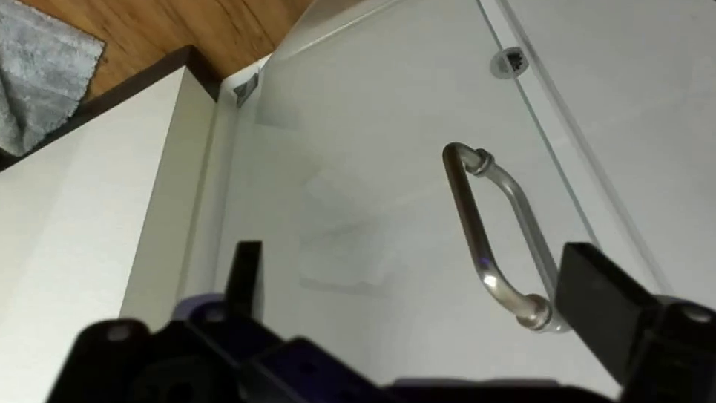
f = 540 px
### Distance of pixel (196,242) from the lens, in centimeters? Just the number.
133.7

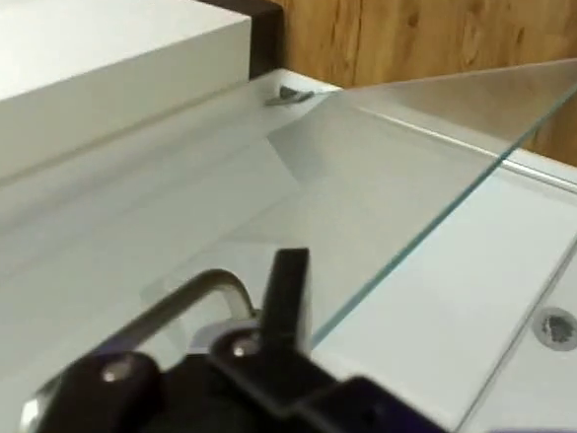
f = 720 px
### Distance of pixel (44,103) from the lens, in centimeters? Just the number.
134.3

